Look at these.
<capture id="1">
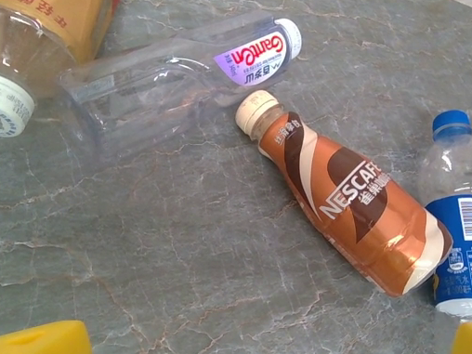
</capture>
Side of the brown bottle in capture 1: right.
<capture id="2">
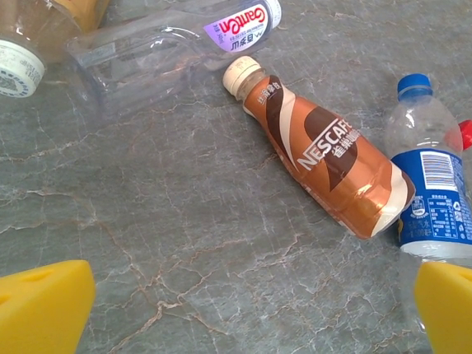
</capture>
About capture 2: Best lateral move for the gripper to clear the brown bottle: left.
